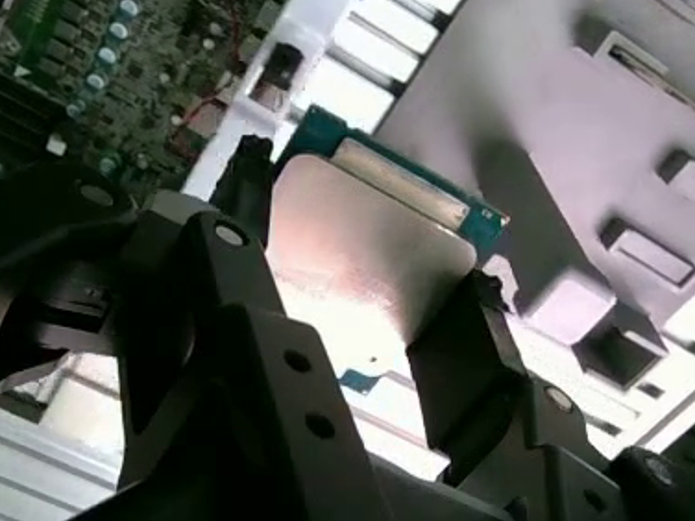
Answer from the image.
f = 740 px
Can you see whether point x=48, y=490 or point x=161, y=494 is farther from the camera? -> point x=48, y=490
So how far away from us is point x=98, y=150 in this picture in mm? -> 382 mm
Nearer to camera: point x=333, y=424, or point x=468, y=41? -> point x=333, y=424
which one closer to camera, point x=501, y=176 or point x=261, y=470? -> point x=261, y=470
